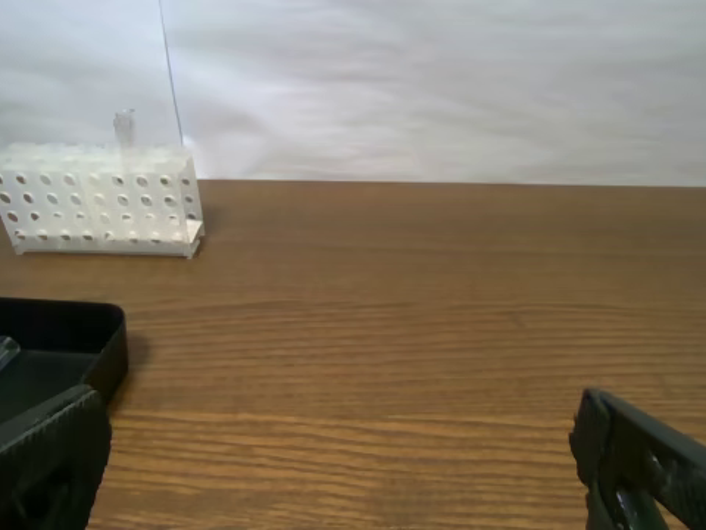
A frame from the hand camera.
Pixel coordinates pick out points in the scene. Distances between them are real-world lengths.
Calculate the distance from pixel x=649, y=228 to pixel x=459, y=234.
0.211m
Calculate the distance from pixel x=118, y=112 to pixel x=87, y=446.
0.581m
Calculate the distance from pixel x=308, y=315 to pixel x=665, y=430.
0.325m
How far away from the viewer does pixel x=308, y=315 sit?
0.389m
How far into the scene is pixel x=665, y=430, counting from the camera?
0.076m
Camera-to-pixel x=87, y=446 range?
0.086m
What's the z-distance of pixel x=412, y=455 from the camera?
0.280m
